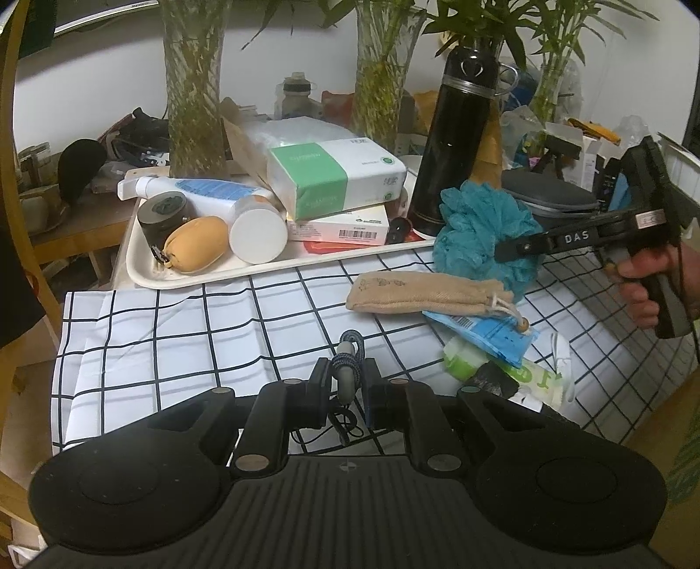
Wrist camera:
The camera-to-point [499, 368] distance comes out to 19.7 centimeters.
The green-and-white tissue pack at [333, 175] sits 30.2 centimeters from the camera.
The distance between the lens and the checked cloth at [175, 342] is 22.9 centimeters.
